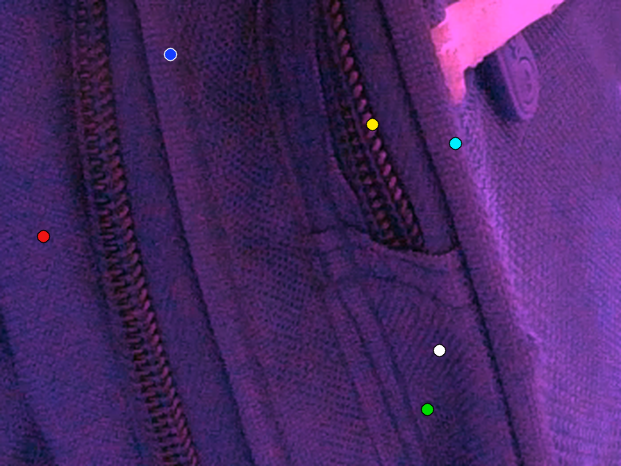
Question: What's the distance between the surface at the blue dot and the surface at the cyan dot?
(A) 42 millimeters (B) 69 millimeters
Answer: A

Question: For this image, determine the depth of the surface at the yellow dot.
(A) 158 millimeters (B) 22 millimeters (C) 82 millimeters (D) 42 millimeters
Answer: C

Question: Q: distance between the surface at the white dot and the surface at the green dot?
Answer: 11 millimeters

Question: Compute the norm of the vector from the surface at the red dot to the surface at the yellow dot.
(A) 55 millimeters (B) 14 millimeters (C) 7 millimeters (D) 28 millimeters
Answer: A

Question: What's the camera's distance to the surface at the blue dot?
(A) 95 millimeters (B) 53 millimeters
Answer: A

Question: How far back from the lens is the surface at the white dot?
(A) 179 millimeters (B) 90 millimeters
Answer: B

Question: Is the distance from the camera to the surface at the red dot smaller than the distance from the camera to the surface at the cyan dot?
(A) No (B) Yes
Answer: A

